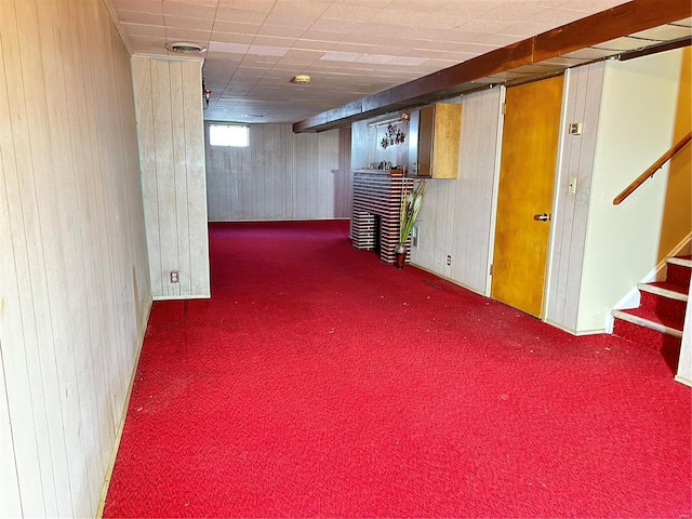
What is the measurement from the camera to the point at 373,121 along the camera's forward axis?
7.46 metres

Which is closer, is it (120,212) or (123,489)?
(123,489)

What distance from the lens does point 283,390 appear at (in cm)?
288

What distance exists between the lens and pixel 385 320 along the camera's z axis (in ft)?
13.9

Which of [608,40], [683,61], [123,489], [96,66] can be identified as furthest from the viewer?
[683,61]

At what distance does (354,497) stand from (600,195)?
116 inches

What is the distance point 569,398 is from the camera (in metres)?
2.84

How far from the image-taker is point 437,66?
4.51 metres

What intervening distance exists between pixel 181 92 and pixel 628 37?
3.49 metres

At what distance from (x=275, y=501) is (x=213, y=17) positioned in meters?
2.78

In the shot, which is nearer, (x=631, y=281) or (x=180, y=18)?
(x=180, y=18)

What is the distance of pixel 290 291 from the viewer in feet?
16.8

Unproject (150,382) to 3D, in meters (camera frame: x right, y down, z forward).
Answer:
(-1.17, 0.73, 2.97)

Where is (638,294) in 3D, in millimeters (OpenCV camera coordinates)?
(2355, 283, 4000)

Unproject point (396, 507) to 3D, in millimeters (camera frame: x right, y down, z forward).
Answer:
(195, 962, 1926)

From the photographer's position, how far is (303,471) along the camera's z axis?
7.02ft

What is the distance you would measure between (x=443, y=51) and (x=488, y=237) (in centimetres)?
189

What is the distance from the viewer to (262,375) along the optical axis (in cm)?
308

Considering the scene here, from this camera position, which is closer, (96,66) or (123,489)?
(123,489)

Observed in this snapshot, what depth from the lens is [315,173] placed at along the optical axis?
1179 centimetres

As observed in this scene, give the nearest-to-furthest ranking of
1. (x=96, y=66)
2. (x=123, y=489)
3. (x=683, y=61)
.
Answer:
(x=123, y=489) < (x=96, y=66) < (x=683, y=61)

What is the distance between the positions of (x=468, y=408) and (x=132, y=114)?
3402 mm

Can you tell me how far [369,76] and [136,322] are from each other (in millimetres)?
3249
